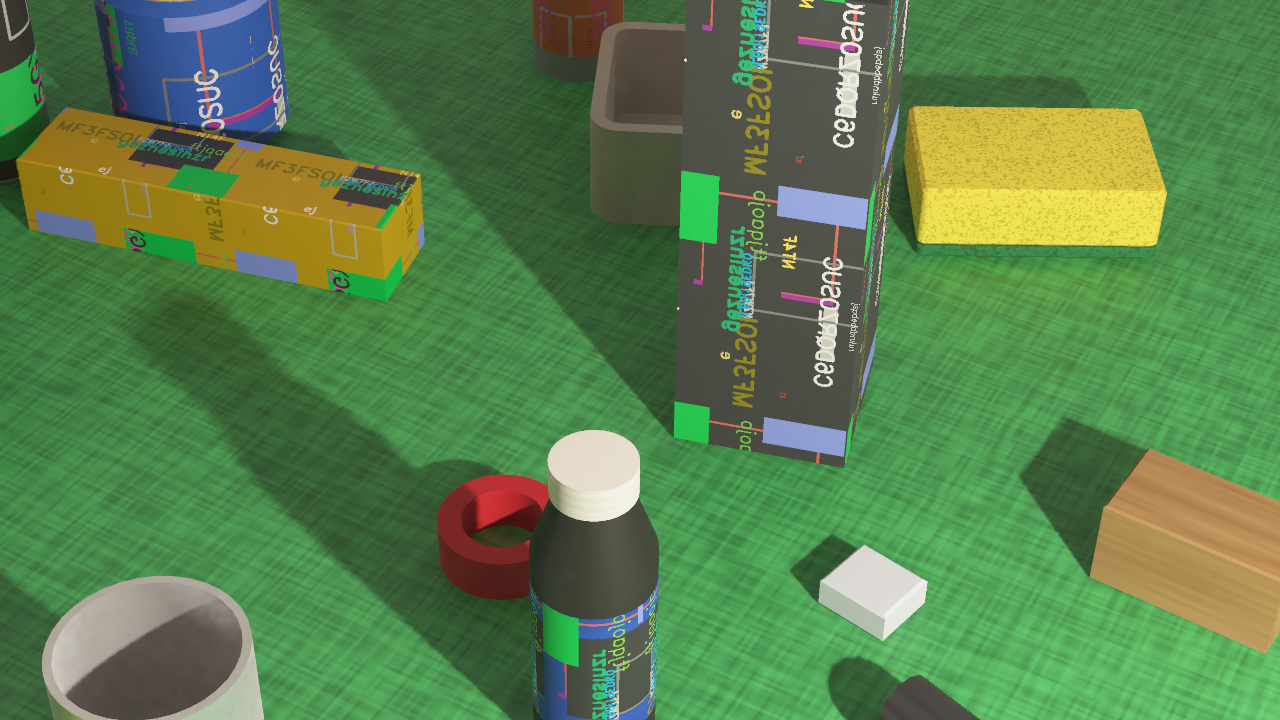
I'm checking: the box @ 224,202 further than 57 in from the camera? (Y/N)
N
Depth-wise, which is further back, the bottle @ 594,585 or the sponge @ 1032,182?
the sponge
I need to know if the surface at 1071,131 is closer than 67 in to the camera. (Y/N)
Y
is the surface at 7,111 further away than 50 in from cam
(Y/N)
N
